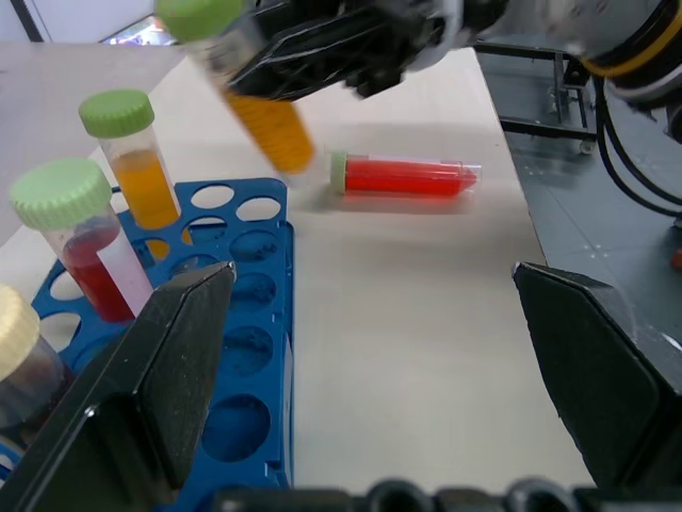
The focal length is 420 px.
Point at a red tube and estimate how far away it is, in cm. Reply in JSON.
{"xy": [404, 176], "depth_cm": 32.5}
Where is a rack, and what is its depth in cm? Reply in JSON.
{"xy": [253, 353], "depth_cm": 19.9}
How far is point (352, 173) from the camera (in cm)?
33.2
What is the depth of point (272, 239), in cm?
25.1
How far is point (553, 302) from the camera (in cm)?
8.4
